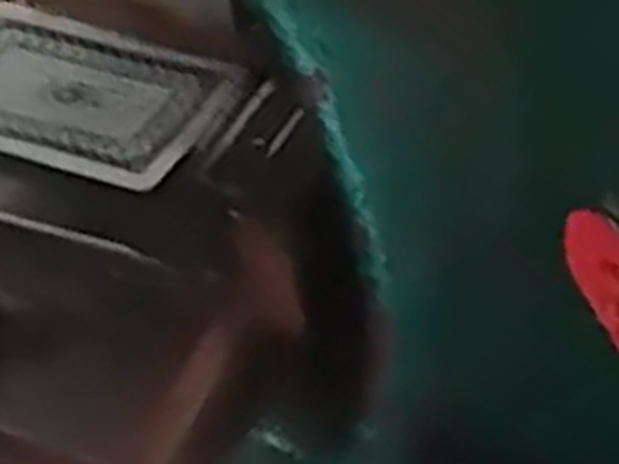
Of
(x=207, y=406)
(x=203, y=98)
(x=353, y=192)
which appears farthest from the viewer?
(x=203, y=98)

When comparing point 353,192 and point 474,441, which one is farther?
point 474,441

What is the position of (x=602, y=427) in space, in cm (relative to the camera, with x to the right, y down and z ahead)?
(7.8, 5.2, 36.0)

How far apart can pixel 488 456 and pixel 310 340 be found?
0.221 feet

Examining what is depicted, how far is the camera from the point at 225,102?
38.1cm

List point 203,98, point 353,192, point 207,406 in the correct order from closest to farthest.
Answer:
1. point 353,192
2. point 207,406
3. point 203,98

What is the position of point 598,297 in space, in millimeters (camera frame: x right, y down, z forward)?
(71, 16, 333)

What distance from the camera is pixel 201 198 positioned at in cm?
35.3

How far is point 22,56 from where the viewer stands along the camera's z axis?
402 mm

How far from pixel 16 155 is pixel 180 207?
0.170 feet

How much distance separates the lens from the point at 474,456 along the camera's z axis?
0.368 meters

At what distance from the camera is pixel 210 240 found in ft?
1.126

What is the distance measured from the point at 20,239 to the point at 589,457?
162mm

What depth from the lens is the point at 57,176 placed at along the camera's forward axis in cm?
36.9

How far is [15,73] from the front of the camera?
400mm

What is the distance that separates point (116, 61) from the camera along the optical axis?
1.302 feet

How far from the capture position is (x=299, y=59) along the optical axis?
257mm

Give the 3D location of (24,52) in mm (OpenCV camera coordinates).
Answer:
(-81, -51, 404)

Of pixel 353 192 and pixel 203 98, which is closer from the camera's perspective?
pixel 353 192

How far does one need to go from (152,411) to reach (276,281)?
4.4 cm
